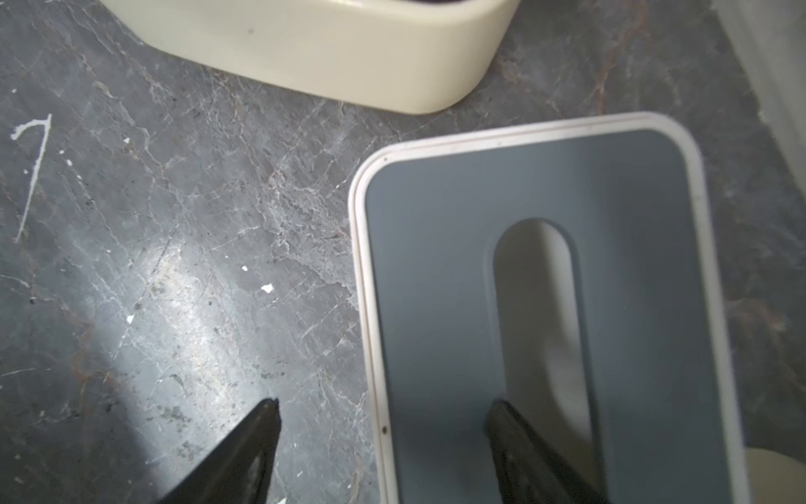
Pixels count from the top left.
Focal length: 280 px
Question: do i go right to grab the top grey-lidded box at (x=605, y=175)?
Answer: Yes.

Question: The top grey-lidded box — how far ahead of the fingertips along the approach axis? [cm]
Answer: 3.4

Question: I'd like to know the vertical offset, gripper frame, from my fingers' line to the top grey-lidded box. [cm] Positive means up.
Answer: +6.7

